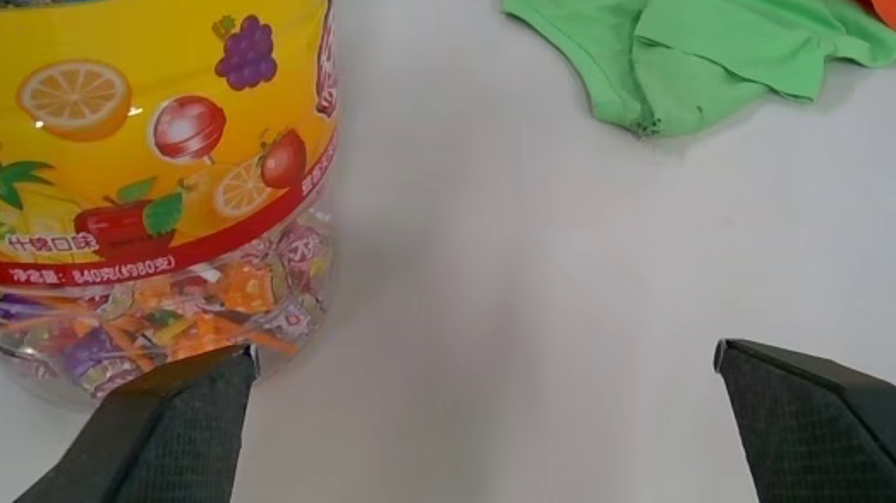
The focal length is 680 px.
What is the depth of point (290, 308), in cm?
24.4
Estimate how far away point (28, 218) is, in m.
0.15
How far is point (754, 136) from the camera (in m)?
0.39
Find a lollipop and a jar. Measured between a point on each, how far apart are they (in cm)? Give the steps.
Lollipop: at (189, 126), depth ≈ 16.0 cm
Jar: at (129, 95), depth ≈ 14.6 cm
Gap in the image plane ≈ 0.8 cm
Depth gap = 16.0 − 14.6 = 1.4 cm
Distance = √(gap in the image plane² + depth gap²) = √(0.8² + 1.4²) = 1.6 cm
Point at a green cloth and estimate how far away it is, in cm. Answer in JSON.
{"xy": [654, 2], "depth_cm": 42.5}
